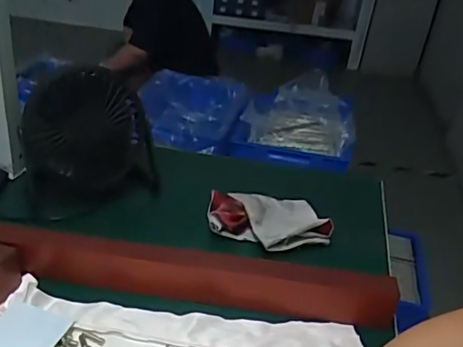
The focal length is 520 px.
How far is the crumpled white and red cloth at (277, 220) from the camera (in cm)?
54.2
